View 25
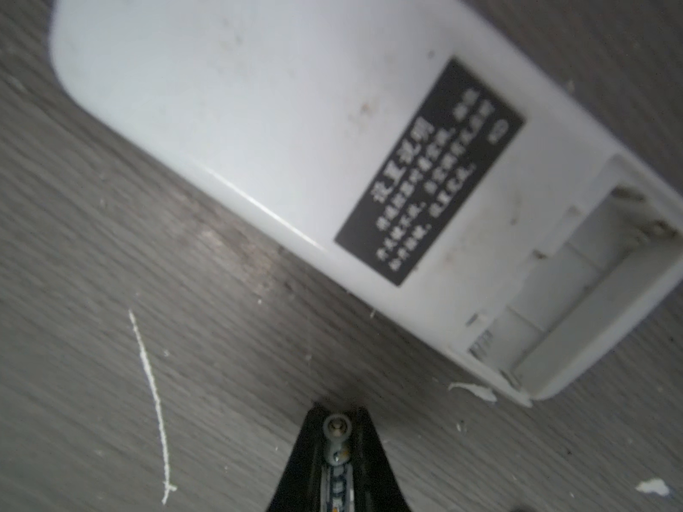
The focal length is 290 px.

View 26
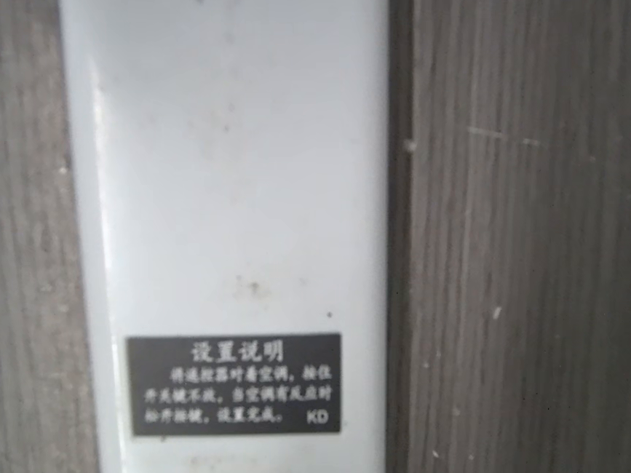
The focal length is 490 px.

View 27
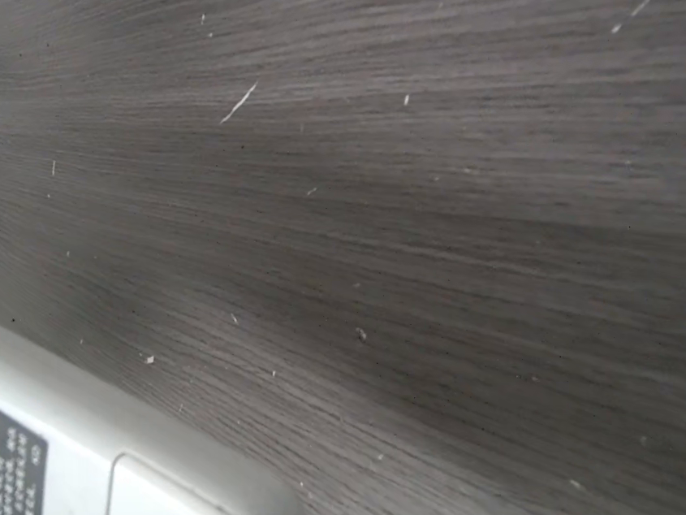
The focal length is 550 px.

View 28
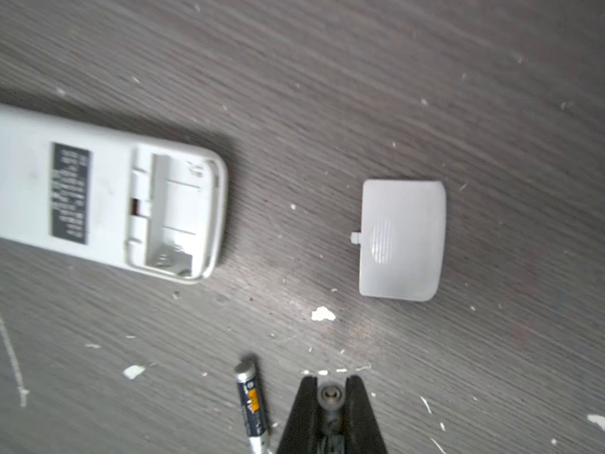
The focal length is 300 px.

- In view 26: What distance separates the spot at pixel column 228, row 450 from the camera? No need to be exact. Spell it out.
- eight centimetres
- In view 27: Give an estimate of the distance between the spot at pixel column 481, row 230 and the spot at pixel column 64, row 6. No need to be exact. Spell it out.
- thirty-six centimetres
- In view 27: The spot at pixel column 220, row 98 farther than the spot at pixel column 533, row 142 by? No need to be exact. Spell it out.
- nine centimetres
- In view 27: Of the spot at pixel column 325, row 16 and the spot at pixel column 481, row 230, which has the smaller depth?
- the spot at pixel column 481, row 230
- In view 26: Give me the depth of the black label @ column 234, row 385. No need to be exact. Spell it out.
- eight centimetres
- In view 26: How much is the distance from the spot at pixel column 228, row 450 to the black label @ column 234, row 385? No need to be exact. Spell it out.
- one centimetre
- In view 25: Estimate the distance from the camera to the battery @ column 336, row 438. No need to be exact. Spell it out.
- eight centimetres
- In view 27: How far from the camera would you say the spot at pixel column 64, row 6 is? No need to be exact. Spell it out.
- thirty-seven centimetres
